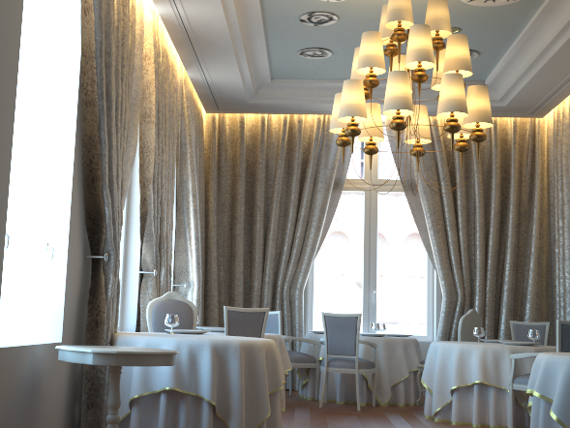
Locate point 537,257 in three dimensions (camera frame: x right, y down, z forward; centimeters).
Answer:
(355, 60, 1256)

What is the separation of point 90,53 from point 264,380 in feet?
9.48

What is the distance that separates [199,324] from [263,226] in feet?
6.66

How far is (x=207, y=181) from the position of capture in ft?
42.2

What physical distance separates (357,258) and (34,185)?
13.6 metres

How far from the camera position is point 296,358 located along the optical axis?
11.0 meters

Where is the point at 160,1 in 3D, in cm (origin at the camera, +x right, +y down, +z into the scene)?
(-123, -210, 835)

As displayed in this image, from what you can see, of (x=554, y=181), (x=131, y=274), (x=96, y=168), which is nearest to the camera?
(x=96, y=168)

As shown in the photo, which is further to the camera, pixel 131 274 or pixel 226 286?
pixel 226 286

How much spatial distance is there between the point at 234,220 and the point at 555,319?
475 cm

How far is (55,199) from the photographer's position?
21.1 feet

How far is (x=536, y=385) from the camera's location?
6654 millimetres

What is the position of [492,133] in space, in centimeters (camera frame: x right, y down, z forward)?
(302, -119, 1290)

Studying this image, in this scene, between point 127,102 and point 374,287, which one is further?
point 374,287

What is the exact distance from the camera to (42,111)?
21.3ft

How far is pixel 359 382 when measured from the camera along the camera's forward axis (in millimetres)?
10834

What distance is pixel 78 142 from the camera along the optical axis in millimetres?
6581

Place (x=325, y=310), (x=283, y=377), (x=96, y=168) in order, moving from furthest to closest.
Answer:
(x=325, y=310) → (x=283, y=377) → (x=96, y=168)

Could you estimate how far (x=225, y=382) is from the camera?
665cm

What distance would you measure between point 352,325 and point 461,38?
3861 mm

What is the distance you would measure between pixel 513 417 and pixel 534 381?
2142 mm

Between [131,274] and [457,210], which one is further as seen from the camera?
[457,210]

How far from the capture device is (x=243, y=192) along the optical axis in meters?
12.8
